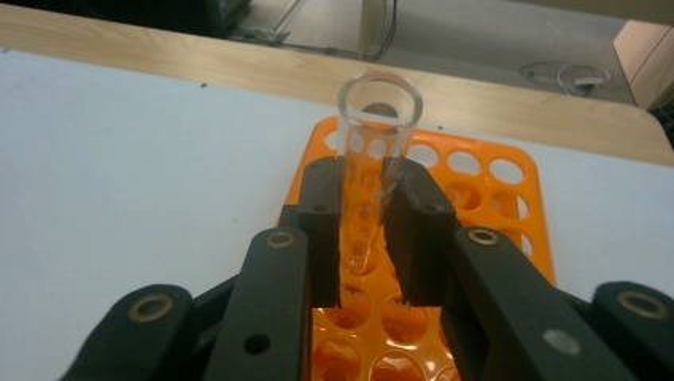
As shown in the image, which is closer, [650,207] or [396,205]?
[396,205]

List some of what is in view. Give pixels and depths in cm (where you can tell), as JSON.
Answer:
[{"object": "glass tube", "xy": [374, 150]}, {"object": "orange rack", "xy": [477, 183], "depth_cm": 17.7}]

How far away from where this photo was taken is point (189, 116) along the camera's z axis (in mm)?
272

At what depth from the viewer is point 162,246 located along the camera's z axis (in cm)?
20.3

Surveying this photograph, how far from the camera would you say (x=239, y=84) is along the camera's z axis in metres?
0.331

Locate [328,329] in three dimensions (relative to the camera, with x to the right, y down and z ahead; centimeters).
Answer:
(-0.3, 5.3, 13.1)

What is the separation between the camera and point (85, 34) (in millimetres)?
379

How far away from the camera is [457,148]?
0.192 meters

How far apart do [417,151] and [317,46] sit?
60.57 inches

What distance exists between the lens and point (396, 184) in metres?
0.087

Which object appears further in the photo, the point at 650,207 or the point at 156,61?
the point at 156,61

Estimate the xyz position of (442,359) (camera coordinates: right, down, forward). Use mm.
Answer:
(39, 62, 126)

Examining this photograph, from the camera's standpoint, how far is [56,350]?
168 millimetres

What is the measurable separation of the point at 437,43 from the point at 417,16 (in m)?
0.264

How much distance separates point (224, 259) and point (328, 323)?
9.1cm

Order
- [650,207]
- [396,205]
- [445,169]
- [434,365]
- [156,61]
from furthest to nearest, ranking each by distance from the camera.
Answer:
[156,61] → [650,207] → [445,169] → [434,365] → [396,205]

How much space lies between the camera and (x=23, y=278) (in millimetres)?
190

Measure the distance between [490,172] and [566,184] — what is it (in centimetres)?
10.2
